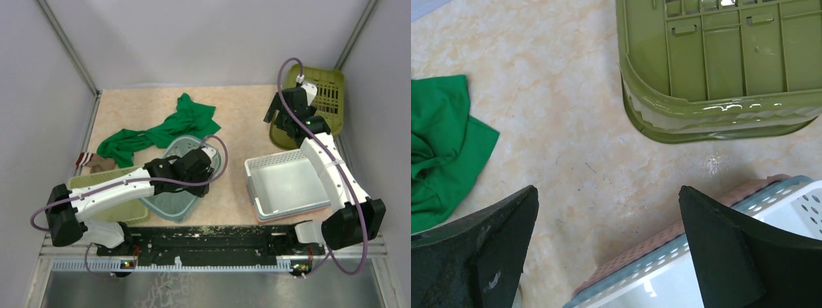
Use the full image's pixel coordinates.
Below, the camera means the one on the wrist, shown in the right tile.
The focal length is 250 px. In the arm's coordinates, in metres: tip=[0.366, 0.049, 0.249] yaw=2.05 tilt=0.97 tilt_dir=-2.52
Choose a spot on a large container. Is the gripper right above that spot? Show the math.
Large container: at (719, 71)
Where the gripper would land: (643, 182)
Error right in the picture ~ 0.082 m
Error up in the picture ~ 0.102 m
Picture right, in the arm's axes = (cos(yaw), sin(yaw)) = (cos(2.05), sin(2.05)) = (-0.461, 0.887)
Picture up, in the arm's axes = (-sin(yaw), cos(yaw)) = (-0.887, -0.461)
Move = error right * picture right + error up * picture up = 0.082 * (-0.461, 0.887) + 0.102 * (-0.887, -0.461) = (-0.128, 0.026) m
Goal = tip + move = (0.366, 0.049) + (-0.128, 0.026) = (0.238, 0.075) m
Length of the move = sqrt((-0.128)**2 + 0.026**2) = 0.131 m
Lined up (within 0.02 m)? 0.131 >= 0.02, so no
